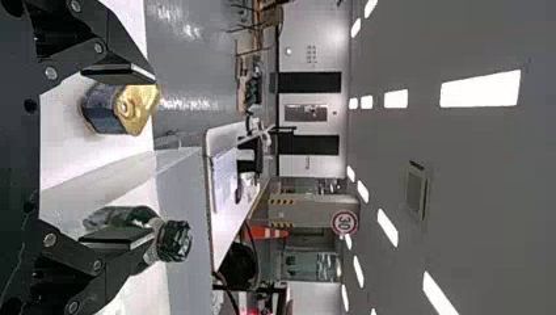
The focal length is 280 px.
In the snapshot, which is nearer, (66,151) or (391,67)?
(66,151)

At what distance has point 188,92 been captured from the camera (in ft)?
9.97

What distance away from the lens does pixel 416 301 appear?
4013 millimetres

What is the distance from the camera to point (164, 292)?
0.52m

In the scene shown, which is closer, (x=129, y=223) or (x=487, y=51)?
(x=129, y=223)

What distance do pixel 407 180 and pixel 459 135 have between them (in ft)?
5.24

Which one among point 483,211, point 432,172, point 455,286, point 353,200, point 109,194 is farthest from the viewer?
point 353,200

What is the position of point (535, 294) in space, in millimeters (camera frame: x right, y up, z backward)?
(1833, -986, -2010)

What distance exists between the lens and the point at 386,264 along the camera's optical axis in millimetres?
5455

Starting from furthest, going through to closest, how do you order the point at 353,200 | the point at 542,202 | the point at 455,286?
1. the point at 353,200
2. the point at 455,286
3. the point at 542,202

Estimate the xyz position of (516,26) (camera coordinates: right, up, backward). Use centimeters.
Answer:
(191.0, 104.3, -226.2)

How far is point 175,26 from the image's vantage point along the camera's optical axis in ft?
9.10

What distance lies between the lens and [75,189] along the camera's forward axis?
0.27m

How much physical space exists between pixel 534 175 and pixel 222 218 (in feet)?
7.33

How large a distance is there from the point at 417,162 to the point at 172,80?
3501mm

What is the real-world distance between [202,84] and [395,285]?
4545 millimetres

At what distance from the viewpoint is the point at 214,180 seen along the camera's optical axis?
1.14m

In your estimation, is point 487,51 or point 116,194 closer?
point 116,194

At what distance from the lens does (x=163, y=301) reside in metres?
0.51

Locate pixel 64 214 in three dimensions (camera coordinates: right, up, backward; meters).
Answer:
(-0.161, -0.044, -0.212)

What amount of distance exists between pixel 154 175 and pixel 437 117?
12.986ft

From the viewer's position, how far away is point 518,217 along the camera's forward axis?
85.55 inches

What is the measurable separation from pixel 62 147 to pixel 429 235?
4.17 m
